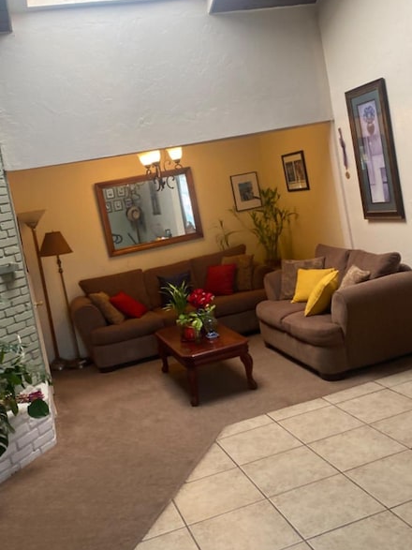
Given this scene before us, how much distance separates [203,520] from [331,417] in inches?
49.9

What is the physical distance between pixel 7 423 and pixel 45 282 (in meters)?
2.84

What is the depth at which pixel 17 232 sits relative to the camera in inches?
176

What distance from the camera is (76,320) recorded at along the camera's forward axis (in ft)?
19.3

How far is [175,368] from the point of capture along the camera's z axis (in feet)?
17.9

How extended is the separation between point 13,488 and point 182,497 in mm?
1170

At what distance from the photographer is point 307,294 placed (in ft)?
16.9

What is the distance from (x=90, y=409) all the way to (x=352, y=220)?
2.96m

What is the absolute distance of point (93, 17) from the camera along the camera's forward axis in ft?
14.6

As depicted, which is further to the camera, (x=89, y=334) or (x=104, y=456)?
(x=89, y=334)

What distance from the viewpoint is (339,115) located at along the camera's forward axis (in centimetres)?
506

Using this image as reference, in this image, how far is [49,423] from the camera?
13.5 feet

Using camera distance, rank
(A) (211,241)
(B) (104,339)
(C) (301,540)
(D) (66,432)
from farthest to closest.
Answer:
(A) (211,241) → (B) (104,339) → (D) (66,432) → (C) (301,540)

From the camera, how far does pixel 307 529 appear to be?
106 inches

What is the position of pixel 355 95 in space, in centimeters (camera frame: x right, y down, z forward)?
(128, -155, 471)

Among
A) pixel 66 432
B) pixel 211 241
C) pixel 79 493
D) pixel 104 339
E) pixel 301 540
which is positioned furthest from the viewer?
pixel 211 241

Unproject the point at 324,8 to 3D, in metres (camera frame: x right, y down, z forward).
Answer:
(1.06, -2.38, 4.85)

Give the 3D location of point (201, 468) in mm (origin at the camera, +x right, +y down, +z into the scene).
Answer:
(-27, 1165, 3435)

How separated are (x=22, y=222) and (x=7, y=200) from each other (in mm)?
1479

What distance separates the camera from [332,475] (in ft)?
10.2

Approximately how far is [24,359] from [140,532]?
1.93 metres

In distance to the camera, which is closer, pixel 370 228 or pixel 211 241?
pixel 370 228

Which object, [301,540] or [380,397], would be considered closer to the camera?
[301,540]
